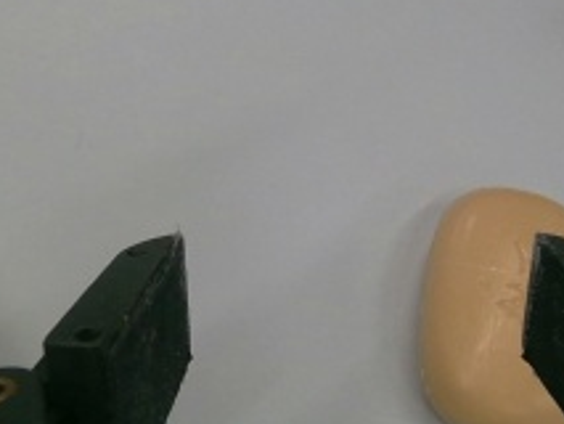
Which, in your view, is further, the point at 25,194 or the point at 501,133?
the point at 501,133

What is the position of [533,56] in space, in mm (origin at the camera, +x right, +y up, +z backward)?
(122, 75, -278)

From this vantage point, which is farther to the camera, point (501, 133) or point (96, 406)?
point (501, 133)

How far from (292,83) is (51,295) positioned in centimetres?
13.6

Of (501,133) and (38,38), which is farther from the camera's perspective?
(38,38)

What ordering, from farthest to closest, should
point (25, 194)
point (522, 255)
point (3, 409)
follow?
point (25, 194) > point (522, 255) > point (3, 409)

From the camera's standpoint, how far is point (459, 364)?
0.536 ft

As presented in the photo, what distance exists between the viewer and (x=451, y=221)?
0.636ft

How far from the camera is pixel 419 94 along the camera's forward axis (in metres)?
0.259

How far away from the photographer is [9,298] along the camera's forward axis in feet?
0.636

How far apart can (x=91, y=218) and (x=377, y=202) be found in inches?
4.24

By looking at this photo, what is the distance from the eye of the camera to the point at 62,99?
25.1cm

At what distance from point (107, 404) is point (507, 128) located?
0.732ft

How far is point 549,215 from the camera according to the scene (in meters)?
0.191

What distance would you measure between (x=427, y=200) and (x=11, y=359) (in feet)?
0.514

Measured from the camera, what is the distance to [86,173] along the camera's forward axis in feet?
0.745

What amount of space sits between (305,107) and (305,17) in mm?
64

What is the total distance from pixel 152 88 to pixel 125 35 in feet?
0.132

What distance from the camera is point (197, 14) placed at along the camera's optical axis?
0.948ft

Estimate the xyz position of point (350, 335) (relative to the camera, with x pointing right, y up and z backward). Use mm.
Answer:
(23, -41, -188)

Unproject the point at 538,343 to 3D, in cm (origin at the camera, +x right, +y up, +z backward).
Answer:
(4.3, -2.2, -9.5)

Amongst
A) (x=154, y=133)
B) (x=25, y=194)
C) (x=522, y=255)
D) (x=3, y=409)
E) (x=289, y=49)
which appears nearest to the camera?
(x=3, y=409)

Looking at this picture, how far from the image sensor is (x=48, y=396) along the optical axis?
0.069 m
